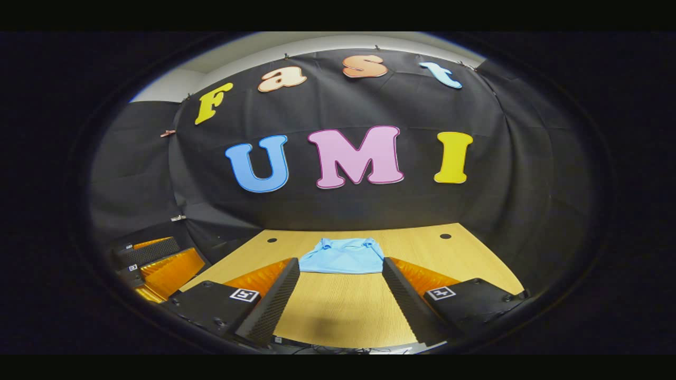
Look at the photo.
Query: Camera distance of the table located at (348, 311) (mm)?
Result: 340
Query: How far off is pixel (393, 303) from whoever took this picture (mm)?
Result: 341
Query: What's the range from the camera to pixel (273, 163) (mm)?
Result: 685
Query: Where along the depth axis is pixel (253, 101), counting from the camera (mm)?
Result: 519
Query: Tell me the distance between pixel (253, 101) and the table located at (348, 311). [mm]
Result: 1028
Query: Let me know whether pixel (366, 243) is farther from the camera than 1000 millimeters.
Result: Nope
